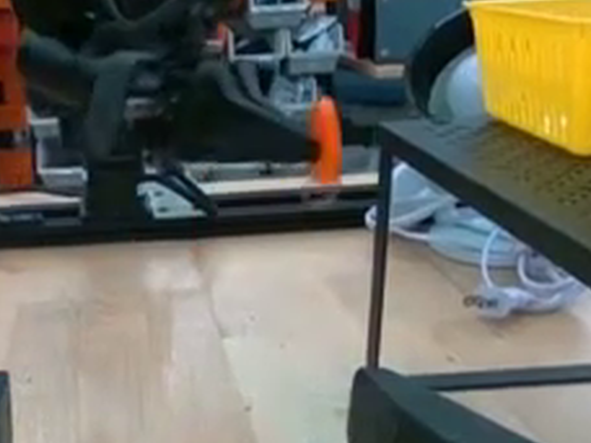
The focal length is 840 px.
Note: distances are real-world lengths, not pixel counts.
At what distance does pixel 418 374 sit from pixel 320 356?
60 millimetres

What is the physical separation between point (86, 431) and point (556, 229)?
26.6 cm

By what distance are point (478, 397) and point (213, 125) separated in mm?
213

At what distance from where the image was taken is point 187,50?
1.601 ft

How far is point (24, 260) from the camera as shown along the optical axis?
69.0 cm

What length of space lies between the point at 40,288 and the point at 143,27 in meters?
0.247

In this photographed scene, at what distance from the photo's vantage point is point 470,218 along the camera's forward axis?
0.751 m

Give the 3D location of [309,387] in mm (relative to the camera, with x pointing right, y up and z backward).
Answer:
(6, -97, -502)

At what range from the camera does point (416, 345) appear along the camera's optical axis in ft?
1.825

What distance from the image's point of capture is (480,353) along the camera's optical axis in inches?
21.61

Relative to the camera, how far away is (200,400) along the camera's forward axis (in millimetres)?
478

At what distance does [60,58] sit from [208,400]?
226 mm

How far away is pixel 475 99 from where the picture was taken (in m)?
0.657

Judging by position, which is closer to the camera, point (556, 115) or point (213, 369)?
point (556, 115)

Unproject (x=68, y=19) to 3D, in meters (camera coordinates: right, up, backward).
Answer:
(-0.136, 0.122, -0.491)

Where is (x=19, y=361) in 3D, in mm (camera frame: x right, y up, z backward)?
(-177, -90, -512)

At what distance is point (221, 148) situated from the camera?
484 millimetres

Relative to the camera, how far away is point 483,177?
35.4 cm

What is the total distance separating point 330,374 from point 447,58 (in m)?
0.301
